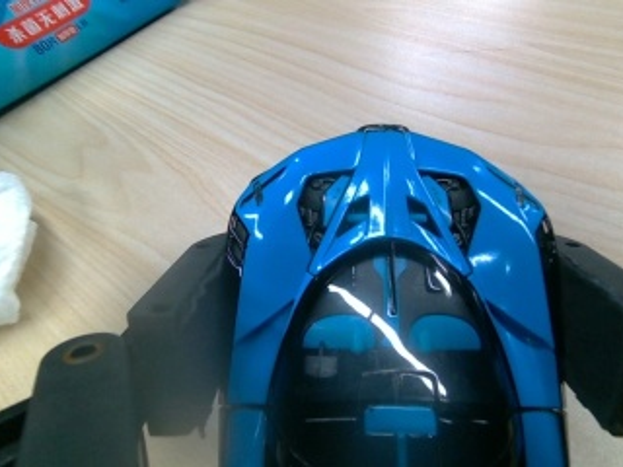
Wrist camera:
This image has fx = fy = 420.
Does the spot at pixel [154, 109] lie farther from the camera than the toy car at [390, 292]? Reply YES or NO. YES
